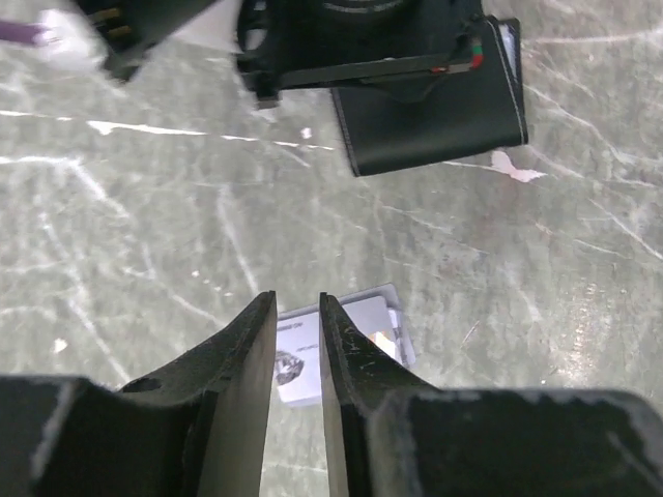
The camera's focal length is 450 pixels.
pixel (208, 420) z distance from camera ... 6 cm
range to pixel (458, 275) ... 28 cm
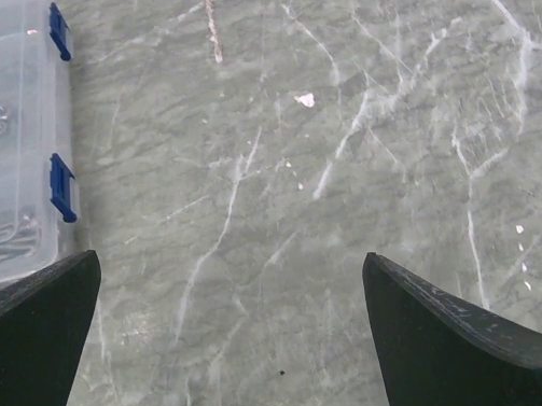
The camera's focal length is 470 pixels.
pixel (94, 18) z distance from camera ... 34 cm
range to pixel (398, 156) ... 26 cm
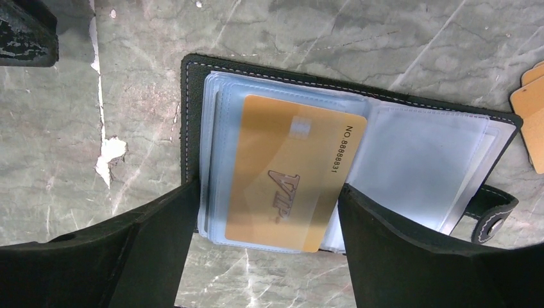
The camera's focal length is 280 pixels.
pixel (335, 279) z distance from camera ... 19 cm
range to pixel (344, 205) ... 13 cm
